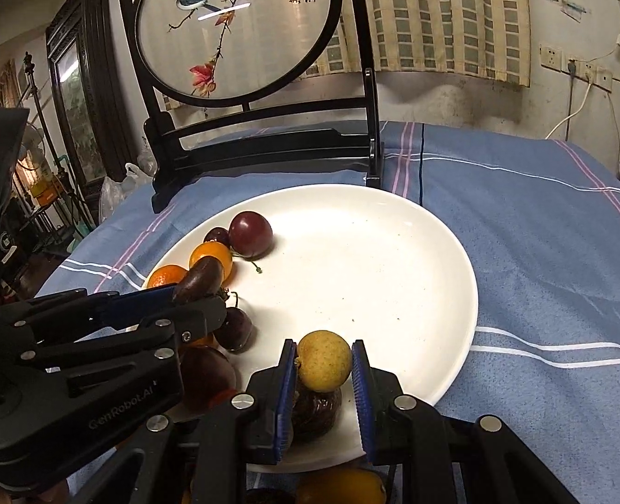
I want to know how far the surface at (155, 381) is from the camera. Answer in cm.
7.2 cm.
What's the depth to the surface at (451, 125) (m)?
0.871 m.
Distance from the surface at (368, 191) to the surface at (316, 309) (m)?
0.124 m.
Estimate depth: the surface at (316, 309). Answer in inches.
7.9 in.
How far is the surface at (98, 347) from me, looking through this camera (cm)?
7.4 cm.
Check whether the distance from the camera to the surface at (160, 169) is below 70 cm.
Yep.
